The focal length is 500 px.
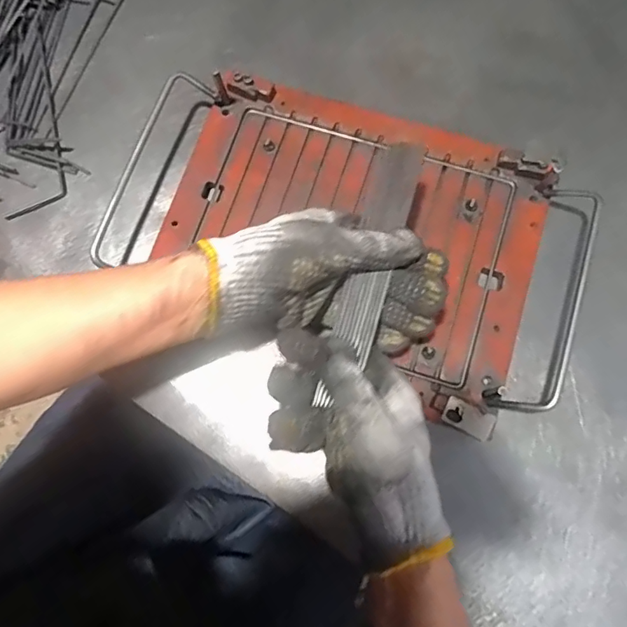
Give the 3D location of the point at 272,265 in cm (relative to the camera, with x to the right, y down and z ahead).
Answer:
(-2.5, -2.9, 30.4)

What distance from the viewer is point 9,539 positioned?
0.440 metres

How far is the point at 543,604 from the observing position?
0.365m

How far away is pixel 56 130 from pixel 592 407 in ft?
1.709

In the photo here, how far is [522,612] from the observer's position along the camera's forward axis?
1.193 feet

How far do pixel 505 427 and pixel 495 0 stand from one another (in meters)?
0.394

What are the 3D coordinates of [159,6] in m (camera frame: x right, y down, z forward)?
(-0.152, -0.305, 0.496)

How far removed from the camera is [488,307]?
0.405m

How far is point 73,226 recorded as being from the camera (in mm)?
438

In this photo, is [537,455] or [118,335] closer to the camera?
[118,335]

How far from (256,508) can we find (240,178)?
0.409m

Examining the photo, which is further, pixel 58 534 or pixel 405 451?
pixel 58 534

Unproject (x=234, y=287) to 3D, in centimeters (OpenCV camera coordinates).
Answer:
(-4.8, -1.6, 30.3)

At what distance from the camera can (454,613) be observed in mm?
274

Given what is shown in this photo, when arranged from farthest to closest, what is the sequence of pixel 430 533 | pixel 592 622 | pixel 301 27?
pixel 301 27
pixel 592 622
pixel 430 533

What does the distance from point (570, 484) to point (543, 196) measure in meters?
0.233

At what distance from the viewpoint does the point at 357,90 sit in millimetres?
472

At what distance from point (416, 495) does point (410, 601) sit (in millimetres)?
59

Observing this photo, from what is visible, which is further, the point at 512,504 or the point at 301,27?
the point at 301,27

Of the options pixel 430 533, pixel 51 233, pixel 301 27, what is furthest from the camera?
pixel 301 27

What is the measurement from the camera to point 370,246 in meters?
0.329

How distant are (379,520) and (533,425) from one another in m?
0.176

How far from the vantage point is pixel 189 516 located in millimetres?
544
